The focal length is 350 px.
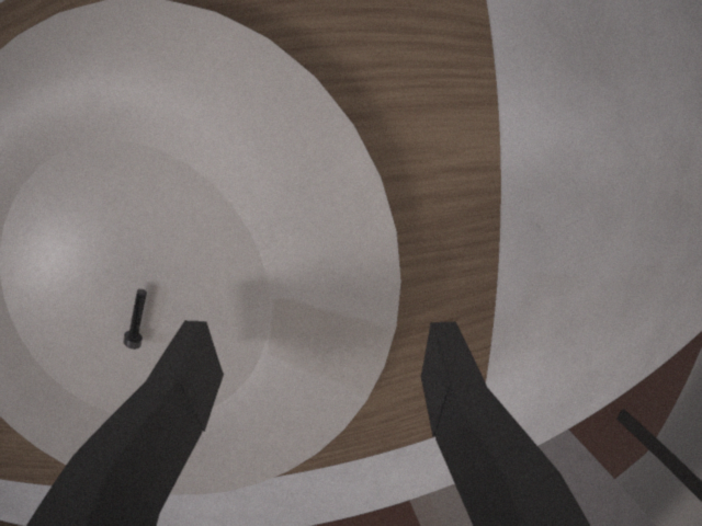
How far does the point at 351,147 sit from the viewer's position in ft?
0.328

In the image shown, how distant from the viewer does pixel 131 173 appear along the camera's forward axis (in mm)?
97

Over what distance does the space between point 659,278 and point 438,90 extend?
237mm

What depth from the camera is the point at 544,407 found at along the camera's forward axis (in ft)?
0.670

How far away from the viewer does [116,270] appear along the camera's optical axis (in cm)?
10.6

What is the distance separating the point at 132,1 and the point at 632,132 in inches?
9.33

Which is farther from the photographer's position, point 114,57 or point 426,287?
point 426,287

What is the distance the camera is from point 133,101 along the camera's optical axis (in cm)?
8.5

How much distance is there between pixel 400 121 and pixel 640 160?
159mm

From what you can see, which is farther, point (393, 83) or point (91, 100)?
point (393, 83)

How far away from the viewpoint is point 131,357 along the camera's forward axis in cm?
11.8

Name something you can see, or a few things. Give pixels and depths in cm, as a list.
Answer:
- bolt [134, 333]: 11.0 cm
- plate [192, 220]: 10.7 cm

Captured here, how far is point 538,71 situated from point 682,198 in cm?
18.3

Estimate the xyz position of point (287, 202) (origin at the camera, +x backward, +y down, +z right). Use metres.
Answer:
(-0.107, -0.019, -0.020)

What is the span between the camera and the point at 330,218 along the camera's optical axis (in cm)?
11.0

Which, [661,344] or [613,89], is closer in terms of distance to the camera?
[613,89]

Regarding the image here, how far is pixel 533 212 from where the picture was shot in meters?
0.144

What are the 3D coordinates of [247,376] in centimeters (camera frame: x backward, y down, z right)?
(-13.3, 4.6, -4.2)
